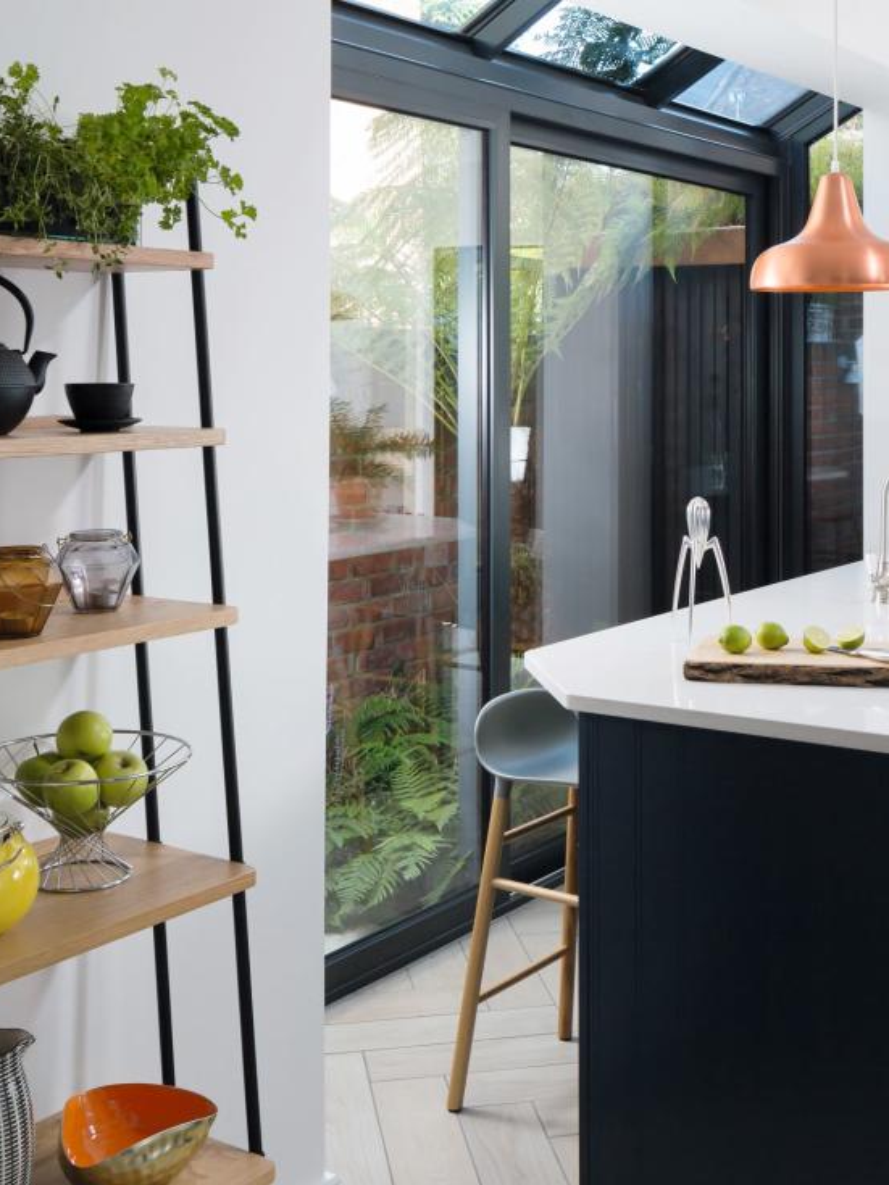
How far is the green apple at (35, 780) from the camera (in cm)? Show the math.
Edges: (49, 752), (31, 803)
True size ≈ 6.1 cm
Apparent size = √((49 − 31)² + (803 − 752)²) = 54 px
Focal length ≈ 1620 px
Depth = focal length × true size ÷ apparent size = 1620 × 6.1 ÷ 54 = 183.0 cm
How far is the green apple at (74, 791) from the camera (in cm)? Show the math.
Edges: (70, 758), (70, 822)
True size ≈ 7.3 cm
Apparent size = 822 − 758 = 64 px
Depth = focal length × true size ÷ apparent size = 1620 × 7.3 ÷ 64 = 184.8 cm
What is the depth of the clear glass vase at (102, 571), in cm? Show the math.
Edges: (54, 559), (139, 559)
True size ≈ 9.6 cm
Apparent size = 139 − 54 = 85 px
Depth = focal length × true size ÷ apparent size = 1620 × 9.6 ÷ 85 = 183.0 cm
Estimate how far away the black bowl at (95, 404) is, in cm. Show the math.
Edges: (68, 405), (133, 405)
True size ≈ 7.3 cm
Apparent size = 133 − 68 = 65 px
Depth = focal length × true size ÷ apparent size = 1620 × 7.3 ÷ 65 = 181.9 cm
